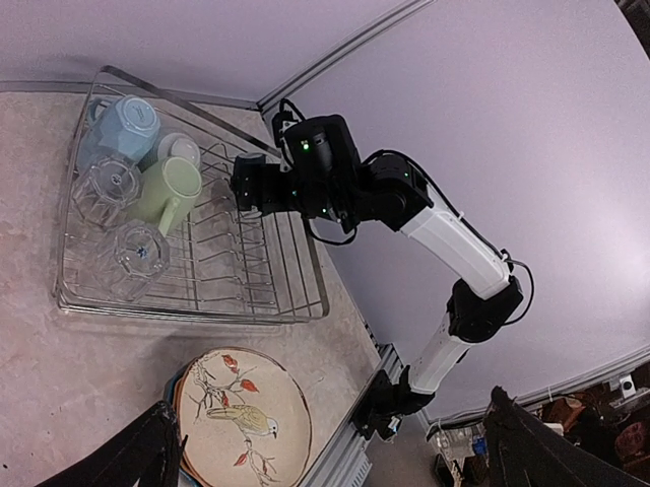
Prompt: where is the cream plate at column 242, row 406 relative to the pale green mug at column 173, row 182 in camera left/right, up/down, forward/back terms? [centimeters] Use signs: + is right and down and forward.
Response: (+6.6, +27.4, +3.8)

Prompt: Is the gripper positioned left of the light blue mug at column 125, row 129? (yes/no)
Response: no

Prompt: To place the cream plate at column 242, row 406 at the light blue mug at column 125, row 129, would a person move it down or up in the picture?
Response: up

